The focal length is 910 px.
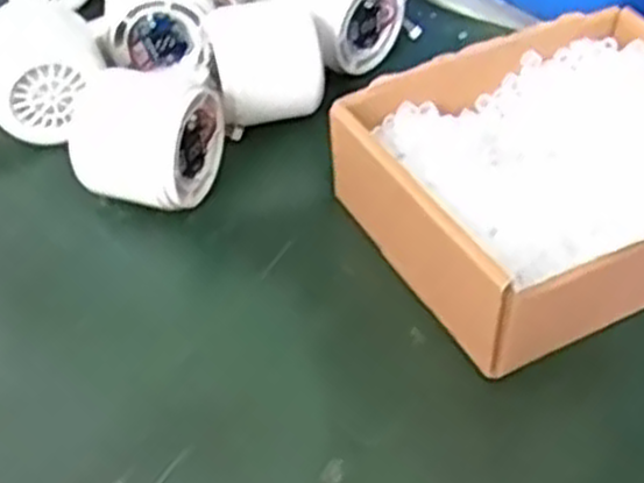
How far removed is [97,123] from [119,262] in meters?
0.06

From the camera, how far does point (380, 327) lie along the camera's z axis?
37.9cm

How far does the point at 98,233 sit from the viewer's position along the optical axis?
1.400 ft

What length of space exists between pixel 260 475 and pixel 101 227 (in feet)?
0.53

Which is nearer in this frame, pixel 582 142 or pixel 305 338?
pixel 305 338

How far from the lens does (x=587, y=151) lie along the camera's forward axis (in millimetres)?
427

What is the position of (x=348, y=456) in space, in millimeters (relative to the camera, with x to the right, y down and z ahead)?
(10, 79, 330)

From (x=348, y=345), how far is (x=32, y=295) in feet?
0.46

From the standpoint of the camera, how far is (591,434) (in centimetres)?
33.6

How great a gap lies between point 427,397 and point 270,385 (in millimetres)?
62

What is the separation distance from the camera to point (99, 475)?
1.065ft

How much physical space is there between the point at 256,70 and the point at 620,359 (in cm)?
22.0

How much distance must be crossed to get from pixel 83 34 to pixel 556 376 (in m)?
0.30

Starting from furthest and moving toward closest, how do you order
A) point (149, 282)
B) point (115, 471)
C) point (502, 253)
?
point (149, 282)
point (502, 253)
point (115, 471)

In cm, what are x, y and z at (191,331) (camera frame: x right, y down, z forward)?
(-5.5, 3.8, 38.3)

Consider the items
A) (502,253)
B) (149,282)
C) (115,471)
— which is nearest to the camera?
(115,471)

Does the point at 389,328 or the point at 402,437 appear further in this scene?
the point at 389,328

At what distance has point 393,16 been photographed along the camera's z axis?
50.2 centimetres

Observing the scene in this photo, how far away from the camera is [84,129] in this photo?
41.5cm

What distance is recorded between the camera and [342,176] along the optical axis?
0.41 metres

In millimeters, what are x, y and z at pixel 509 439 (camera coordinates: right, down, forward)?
(70, 74, 334)

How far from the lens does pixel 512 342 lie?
13.44 inches
